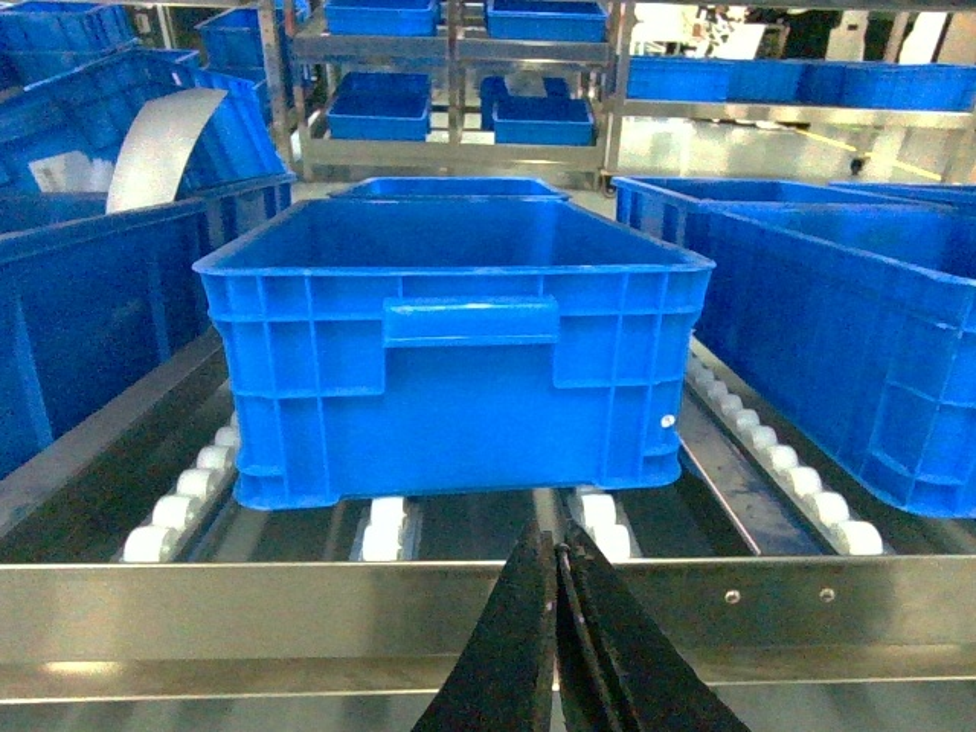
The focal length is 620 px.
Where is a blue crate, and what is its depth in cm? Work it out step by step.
Position in the image: (421, 346)
Edge pixels: (227, 358), (690, 330)
Size in the image = sqrt((690 - 227)^2 + (358 - 330)^2) = 464 px
Actual size: about 29.0 cm
Depth = focal length * actual size / size in the image = 620 * 29.0 / 464 = 38.8 cm
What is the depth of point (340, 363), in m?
0.375
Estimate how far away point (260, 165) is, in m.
0.984
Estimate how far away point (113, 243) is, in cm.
53.8
